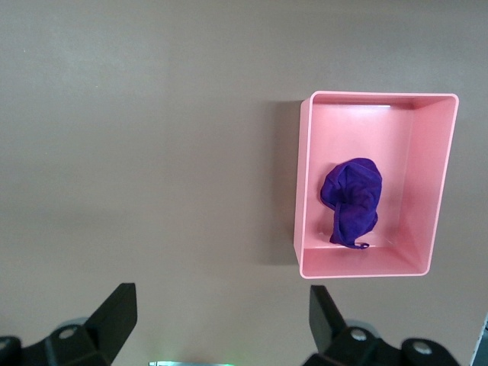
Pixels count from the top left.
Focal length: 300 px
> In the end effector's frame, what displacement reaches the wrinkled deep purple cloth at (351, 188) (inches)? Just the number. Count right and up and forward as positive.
8.3, 0.3, 15.2
